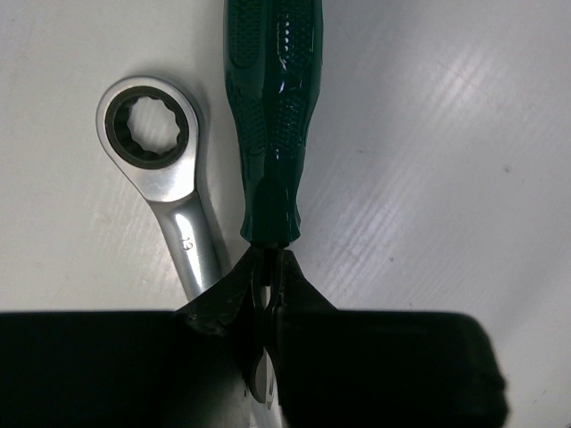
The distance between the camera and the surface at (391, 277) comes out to 16 centimeters.
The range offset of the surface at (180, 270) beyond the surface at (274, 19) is 6 centimeters.
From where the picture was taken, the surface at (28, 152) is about 13 centimeters away.
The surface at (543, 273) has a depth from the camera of 16 centimeters.
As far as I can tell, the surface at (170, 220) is 14 centimeters from the camera.
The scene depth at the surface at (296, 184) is 12 centimeters.
